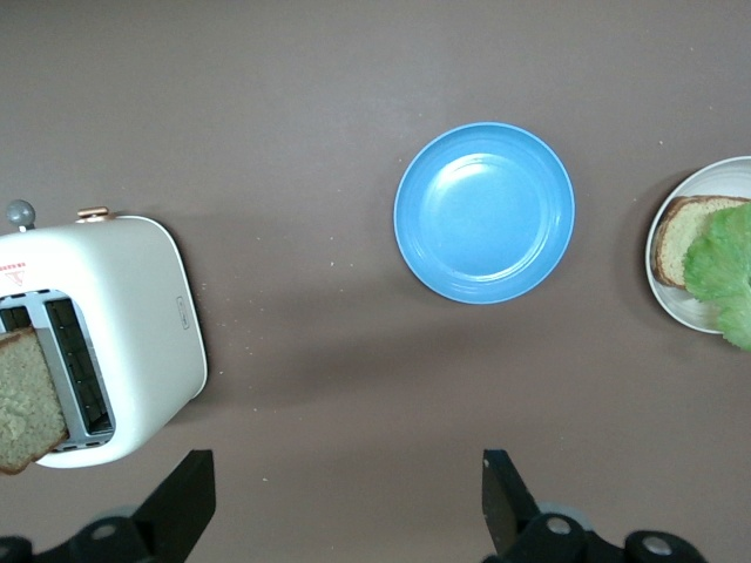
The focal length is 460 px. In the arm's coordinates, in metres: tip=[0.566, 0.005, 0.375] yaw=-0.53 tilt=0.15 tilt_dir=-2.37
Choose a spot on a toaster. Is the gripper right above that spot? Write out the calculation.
Toaster: pixel (97, 282)
Where the gripper would land: (383, 264)
Error right in the image ≈ -0.239 m
Error up in the image ≈ 0.018 m (as if seen from straight overhead; perspective puts the point's pixel below the landing spot)
Image right, in the arm's axes = (cos(yaw), sin(yaw)) = (cos(-0.53), sin(-0.53)) = (0.863, -0.506)
Image up, in the arm's axes = (-sin(yaw), cos(yaw)) = (0.506, 0.863)
Move = error right × image right + error up × image up = -0.239 × (0.863, -0.506) + 0.018 × (0.506, 0.863) = (-0.197, 0.136) m
New position = tip + move = (0.566, 0.005) + (-0.197, 0.136) = (0.369, 0.141) m
Length of the move = √((-0.197)² + 0.136²) = 0.239 m
Lined up (within 0.02 m)? 0.239 ≥ 0.02, so no
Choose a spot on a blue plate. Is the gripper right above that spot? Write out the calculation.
Blue plate: pixel (484, 210)
Where the gripper would land: (383, 264)
Error right in the image ≈ 0.114 m
Error up in the image ≈ 0.062 m
Image right, in the arm's axes = (cos(yaw), sin(yaw)) = (cos(-0.53), sin(-0.53)) = (0.863, -0.506)
Image up, in the arm's axes = (-sin(yaw), cos(yaw)) = (0.506, 0.863)
Move = error right × image right + error up × image up = 0.114 × (0.863, -0.506) + 0.062 × (0.506, 0.863) = (0.130, -0.004) m
New position = tip + move = (0.566, 0.005) + (0.130, -0.004) = (0.696, 0.001) m
Length of the move = √(0.130² + (-0.004)²) = 0.130 m
Lined up (within 0.02 m)? 0.130 ≥ 0.02, so no
